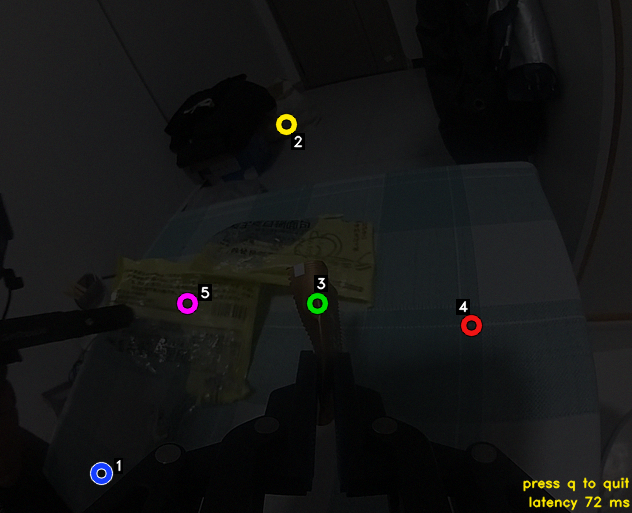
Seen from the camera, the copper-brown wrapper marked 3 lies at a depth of 117 mm.
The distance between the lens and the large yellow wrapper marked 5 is 216 mm.
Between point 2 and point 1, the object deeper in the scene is point 2.
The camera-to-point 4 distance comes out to 167 mm.
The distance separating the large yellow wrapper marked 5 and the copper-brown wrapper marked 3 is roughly 137 mm.
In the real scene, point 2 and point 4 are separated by 1583 mm, point to point.
